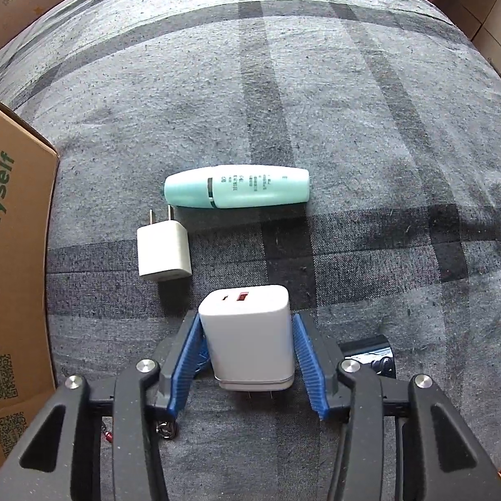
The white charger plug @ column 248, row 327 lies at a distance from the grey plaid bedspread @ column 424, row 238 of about 128 mm.
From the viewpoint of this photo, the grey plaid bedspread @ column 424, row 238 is 140 mm away.
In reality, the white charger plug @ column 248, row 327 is 38 mm wide.
